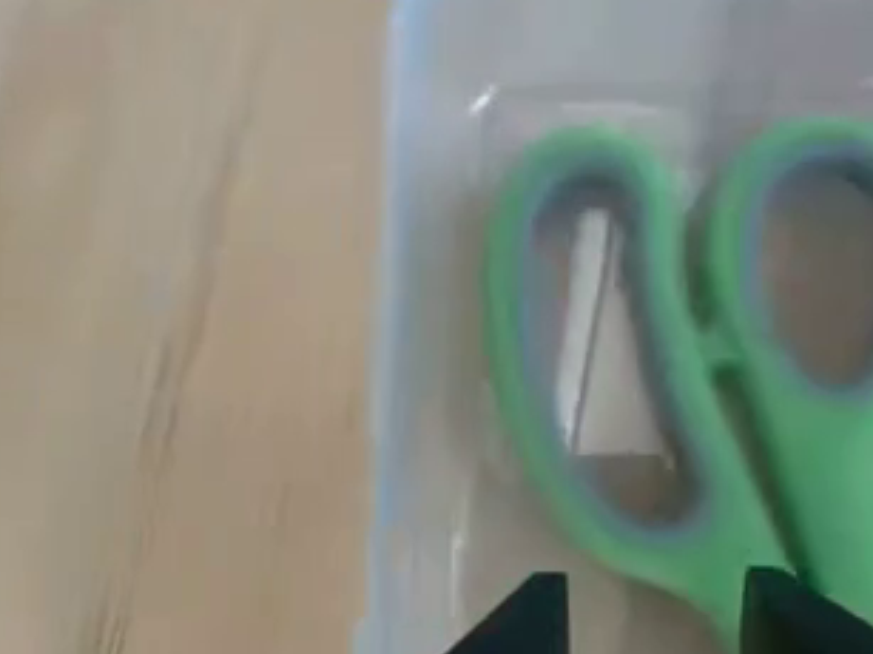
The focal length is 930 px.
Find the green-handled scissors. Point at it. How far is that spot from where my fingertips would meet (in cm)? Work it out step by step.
Where the fingertips would meet: at (655, 606), depth ~ 10.9 cm
Green-handled scissors: at (820, 422), depth ~ 14.3 cm
Ahead = object depth - fingertip depth = 14.3 - 10.9 = 3.4 cm
Right of the fingertips ~ 2.9 cm
Down from the fingertips ~ -2.3 cm
Total distance = sqrt(ahead**2 + right**2 + down**2) = sqrt(3.4**2 + 2.9**2 + (-2.3)**2) = 5.0 cm
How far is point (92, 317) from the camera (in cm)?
14.6
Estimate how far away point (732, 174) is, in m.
0.147
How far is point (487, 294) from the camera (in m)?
0.145
